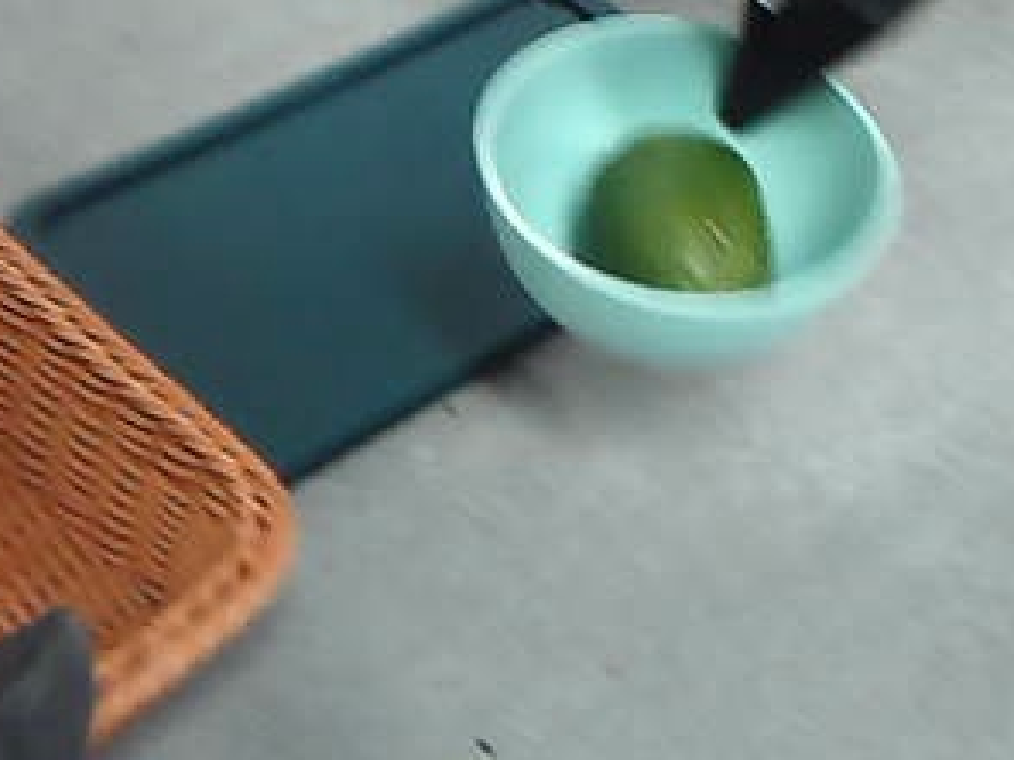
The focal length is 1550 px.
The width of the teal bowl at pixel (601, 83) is 0.129 meters.
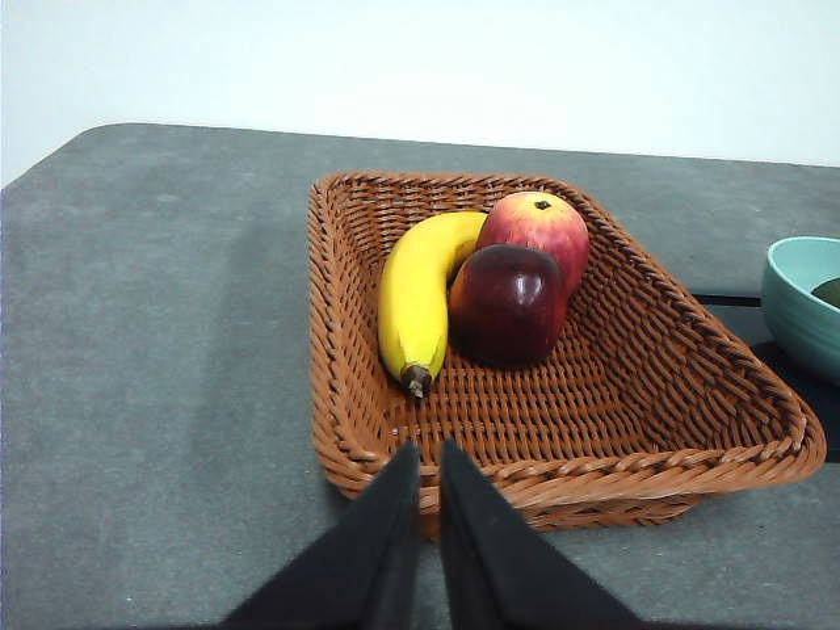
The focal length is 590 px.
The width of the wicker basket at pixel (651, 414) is 0.195 meters.
